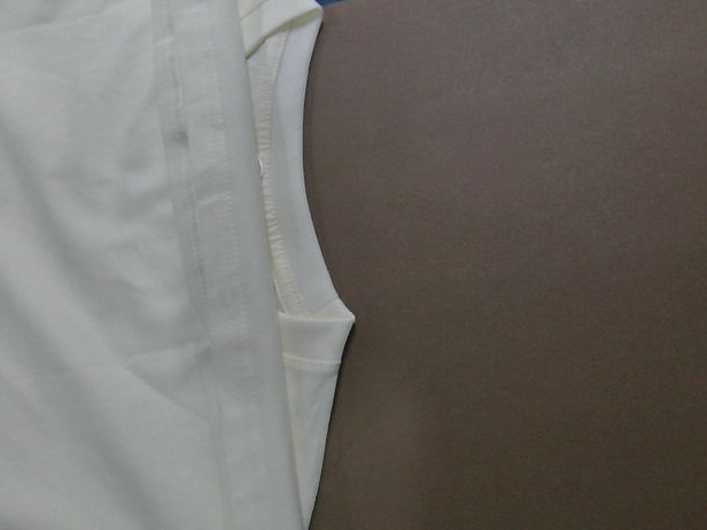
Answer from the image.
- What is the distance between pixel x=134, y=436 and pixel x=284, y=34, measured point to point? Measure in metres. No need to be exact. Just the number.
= 0.23
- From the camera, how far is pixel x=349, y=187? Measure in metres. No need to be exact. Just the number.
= 0.27
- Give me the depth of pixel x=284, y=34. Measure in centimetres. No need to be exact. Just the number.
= 28
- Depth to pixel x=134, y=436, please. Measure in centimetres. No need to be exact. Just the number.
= 28
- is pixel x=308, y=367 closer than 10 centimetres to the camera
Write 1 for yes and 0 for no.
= 0
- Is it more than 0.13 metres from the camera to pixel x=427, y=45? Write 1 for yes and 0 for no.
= 1
